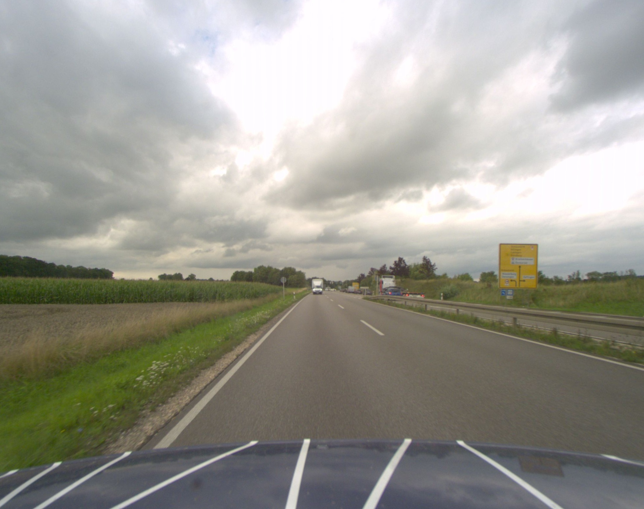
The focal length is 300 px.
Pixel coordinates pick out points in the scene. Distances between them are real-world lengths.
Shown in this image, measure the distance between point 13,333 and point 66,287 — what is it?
20074 mm

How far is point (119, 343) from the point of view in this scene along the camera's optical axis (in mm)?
7778

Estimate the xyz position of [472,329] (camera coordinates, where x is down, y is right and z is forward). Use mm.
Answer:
(2807, 5580, 11165)

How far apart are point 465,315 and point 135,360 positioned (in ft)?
45.9

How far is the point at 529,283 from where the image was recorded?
96.0 ft

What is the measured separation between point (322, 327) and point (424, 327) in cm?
397

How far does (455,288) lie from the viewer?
139 ft

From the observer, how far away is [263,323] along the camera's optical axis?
13.0m

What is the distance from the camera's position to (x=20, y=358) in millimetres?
5264

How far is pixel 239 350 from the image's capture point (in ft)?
25.3

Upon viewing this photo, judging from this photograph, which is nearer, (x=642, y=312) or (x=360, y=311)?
(x=360, y=311)

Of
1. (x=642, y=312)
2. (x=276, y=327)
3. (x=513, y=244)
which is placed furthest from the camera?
(x=513, y=244)

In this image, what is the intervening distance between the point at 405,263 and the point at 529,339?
72.0 m

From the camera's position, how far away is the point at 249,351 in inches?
304

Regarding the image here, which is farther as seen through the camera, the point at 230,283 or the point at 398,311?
the point at 230,283

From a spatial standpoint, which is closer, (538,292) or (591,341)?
(591,341)

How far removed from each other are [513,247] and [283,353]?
29444 millimetres

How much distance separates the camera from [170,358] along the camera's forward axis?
661cm

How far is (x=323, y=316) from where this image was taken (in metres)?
16.2

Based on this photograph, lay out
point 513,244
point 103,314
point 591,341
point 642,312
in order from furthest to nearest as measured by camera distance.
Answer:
point 513,244, point 642,312, point 103,314, point 591,341

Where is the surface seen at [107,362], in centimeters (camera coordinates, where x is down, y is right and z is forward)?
(272, -544, 700)

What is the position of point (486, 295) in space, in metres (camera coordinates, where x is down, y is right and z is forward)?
(5.04, 19.79, 36.84)

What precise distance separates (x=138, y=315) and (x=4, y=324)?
14.7 ft
